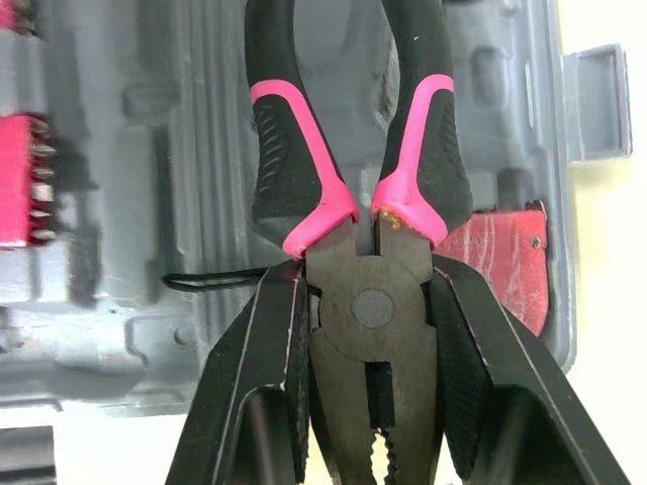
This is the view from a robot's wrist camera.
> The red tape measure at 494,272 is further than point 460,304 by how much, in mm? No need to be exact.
72
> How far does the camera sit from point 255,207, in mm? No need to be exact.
80
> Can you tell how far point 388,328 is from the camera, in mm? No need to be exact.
75
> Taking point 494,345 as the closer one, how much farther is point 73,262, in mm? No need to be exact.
81
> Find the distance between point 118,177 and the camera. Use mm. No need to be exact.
143
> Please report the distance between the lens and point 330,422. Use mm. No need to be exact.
71
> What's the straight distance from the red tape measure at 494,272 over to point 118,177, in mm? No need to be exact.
140
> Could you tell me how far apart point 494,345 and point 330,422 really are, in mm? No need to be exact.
32
